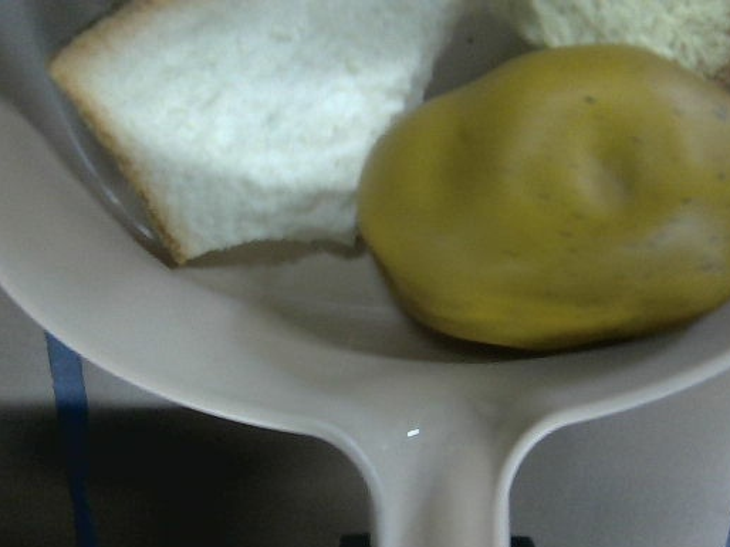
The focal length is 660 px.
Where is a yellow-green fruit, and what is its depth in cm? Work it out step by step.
Pixel: (581, 198)
Endpoints: (546, 50), (596, 341)
Apparent size = sqrt((596 - 546)^2 + (341 - 50)^2) = 295 px
Real size ≈ 7.2 cm
Distance from the camera = focal length * real size / apparent size = 660 * 7.2 / 295 = 16.1 cm
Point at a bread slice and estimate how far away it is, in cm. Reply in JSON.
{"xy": [240, 112], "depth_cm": 18.6}
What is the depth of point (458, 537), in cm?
14.1
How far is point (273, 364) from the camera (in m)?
0.18
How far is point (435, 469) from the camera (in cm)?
14.8
